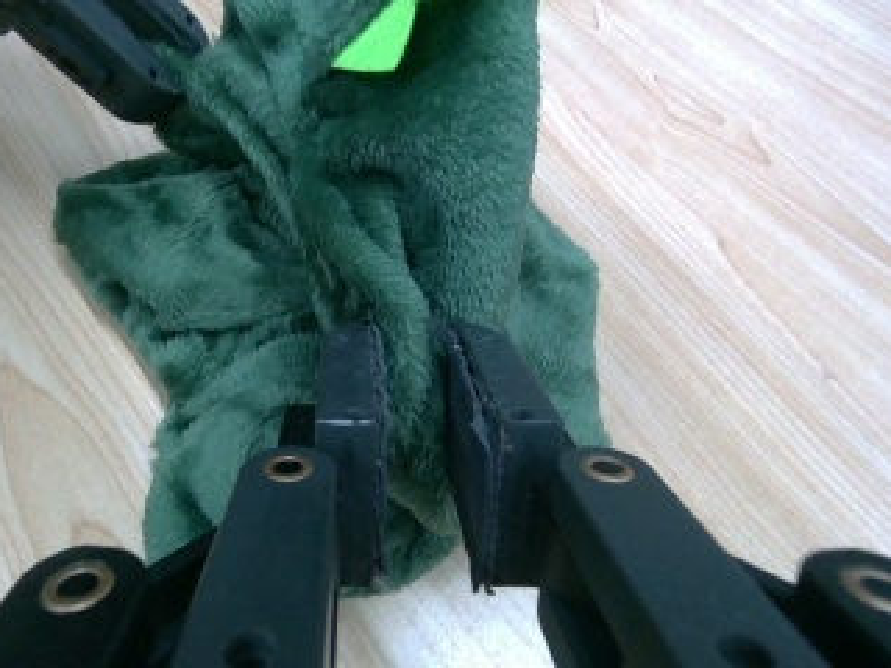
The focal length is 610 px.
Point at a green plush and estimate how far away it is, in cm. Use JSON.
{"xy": [327, 212], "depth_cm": 12.0}
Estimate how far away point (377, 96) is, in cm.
14.0
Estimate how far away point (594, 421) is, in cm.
13.9
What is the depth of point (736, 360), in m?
0.195
